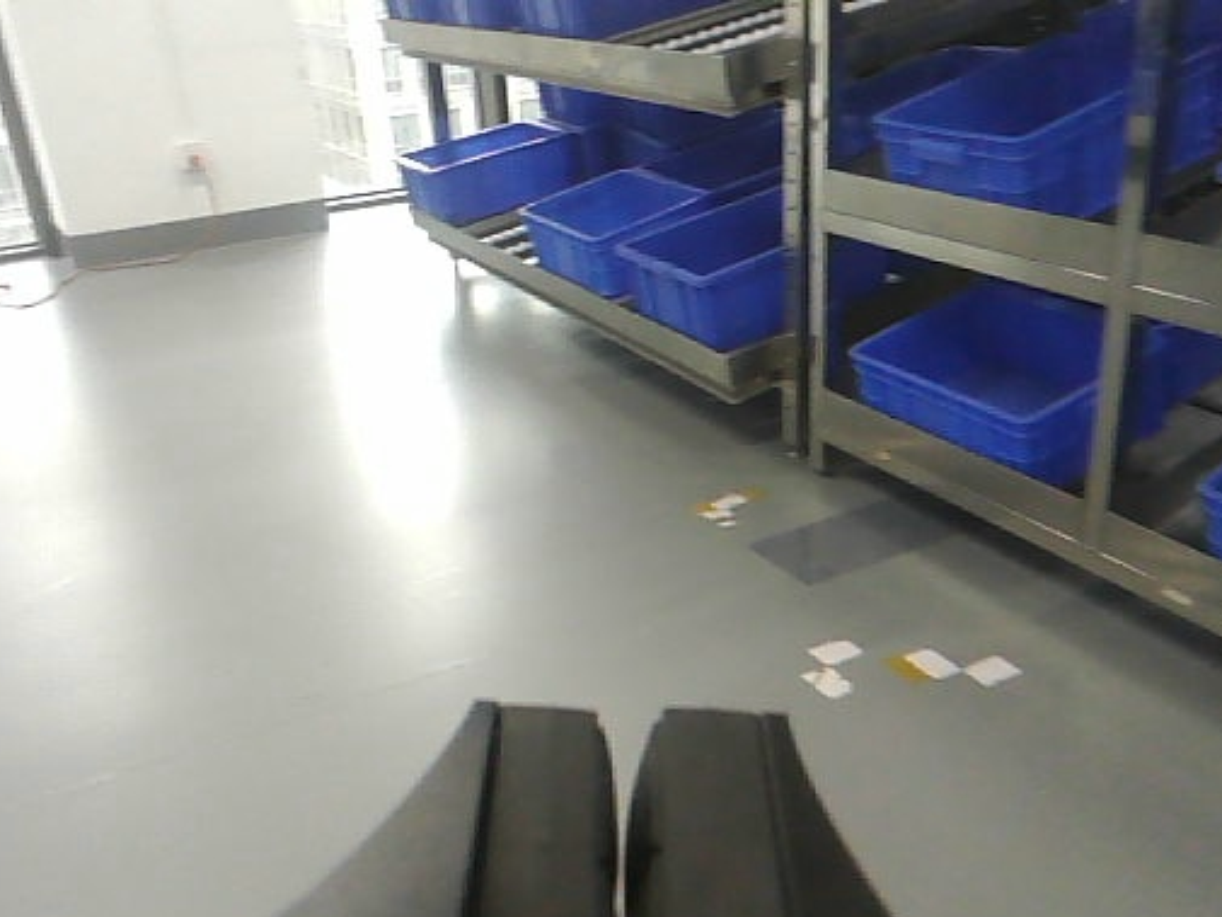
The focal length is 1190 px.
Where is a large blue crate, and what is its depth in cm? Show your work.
Position in the image: (482, 175)
Opposite edges: (410, 196), (582, 145)
Span in pixels = sqrt((582 - 410)^2 + (196 - 145)^2) = 179 px
True span ≈ 51.3 cm
Depth = focal length * true span / span in pixels = 1190 * 51.3 / 179 = 341.0 cm
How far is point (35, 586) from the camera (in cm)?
208.7
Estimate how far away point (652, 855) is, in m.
0.094
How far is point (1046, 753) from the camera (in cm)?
147.7
